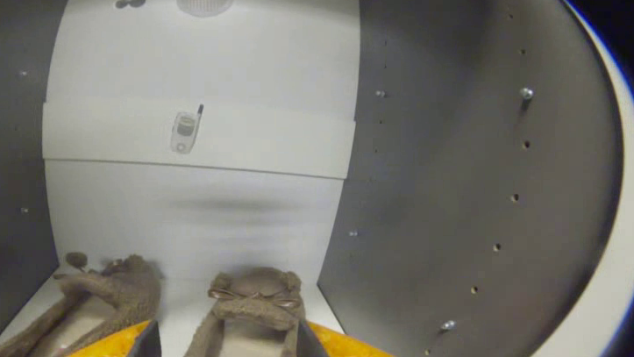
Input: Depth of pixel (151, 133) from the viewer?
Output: 24.8 cm.
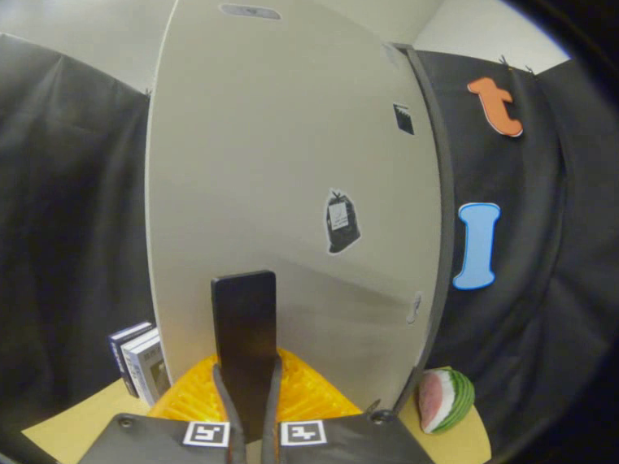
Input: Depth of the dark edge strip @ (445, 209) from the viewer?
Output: 31.9 cm.
